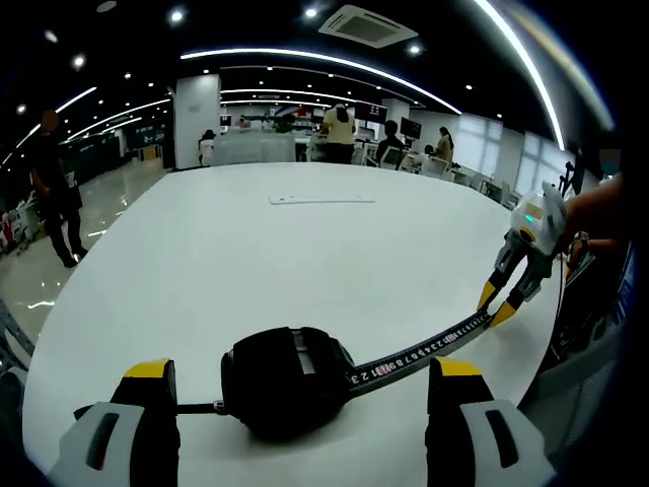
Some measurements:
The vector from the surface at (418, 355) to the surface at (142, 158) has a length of 7.079 meters.
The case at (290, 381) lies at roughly 0.095 meters from the camera.
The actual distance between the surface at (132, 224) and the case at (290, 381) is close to 0.527 meters.
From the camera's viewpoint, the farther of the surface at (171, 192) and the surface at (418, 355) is the surface at (171, 192).
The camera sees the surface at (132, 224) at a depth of 0.376 meters.
